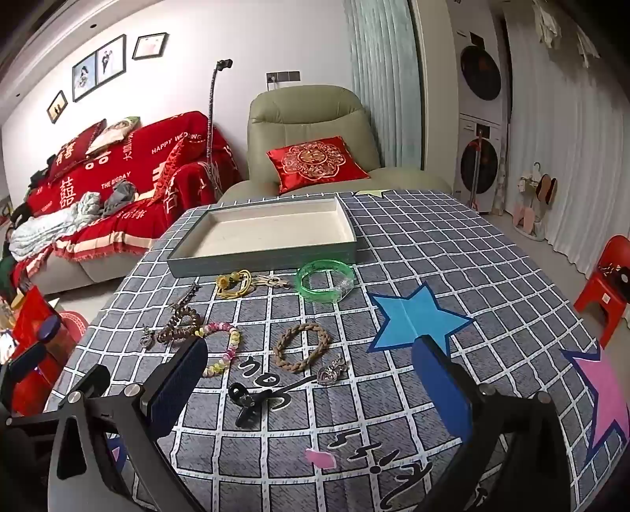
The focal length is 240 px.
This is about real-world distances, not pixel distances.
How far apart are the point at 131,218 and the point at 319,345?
1.245 m

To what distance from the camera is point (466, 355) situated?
197 mm

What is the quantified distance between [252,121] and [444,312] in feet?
4.737

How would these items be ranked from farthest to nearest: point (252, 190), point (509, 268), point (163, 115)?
point (163, 115), point (252, 190), point (509, 268)

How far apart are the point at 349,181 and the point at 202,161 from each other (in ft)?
2.574

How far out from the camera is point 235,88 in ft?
4.623

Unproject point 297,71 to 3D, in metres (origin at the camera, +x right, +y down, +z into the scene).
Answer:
(-0.088, -1.531, 1.411)

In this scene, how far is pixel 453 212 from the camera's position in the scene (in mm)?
485

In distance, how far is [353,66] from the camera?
4.452 ft

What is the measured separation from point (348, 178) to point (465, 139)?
1.233 m

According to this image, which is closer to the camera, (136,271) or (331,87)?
(136,271)

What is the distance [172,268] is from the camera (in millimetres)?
342

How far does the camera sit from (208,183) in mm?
969

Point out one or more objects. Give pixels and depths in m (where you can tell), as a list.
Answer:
- red stool [606,284]
- black hair clip [244,401]: 0.171 m

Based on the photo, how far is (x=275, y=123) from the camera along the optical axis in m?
1.242

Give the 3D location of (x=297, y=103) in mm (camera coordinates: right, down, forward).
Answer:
(-68, -989, 1203)

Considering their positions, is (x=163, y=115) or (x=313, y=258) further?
(x=163, y=115)

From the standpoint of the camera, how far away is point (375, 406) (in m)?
0.172
